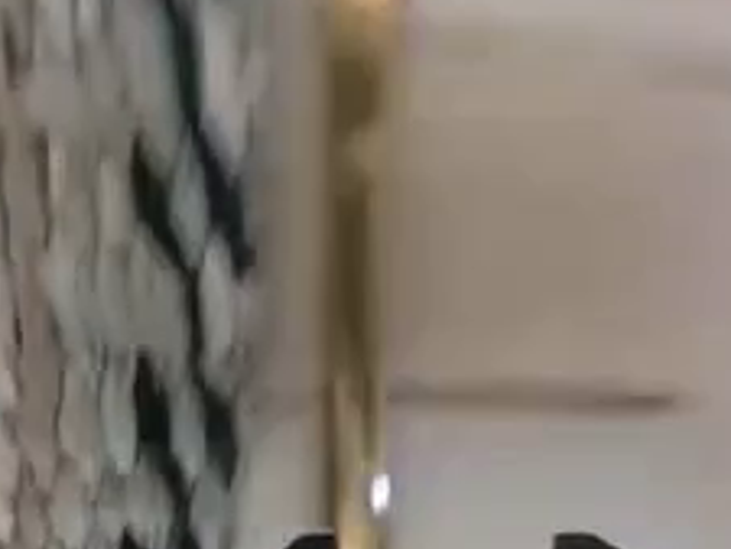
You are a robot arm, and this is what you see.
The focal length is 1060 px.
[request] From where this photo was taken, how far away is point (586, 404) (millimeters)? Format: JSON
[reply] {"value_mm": 128}
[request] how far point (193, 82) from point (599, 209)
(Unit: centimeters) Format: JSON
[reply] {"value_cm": 4.6}
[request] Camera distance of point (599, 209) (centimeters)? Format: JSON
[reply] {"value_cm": 11.8}
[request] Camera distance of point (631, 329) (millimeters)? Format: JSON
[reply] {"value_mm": 125}
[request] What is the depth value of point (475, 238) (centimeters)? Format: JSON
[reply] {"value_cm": 11.8}
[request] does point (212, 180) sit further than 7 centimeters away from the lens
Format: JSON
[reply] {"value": true}
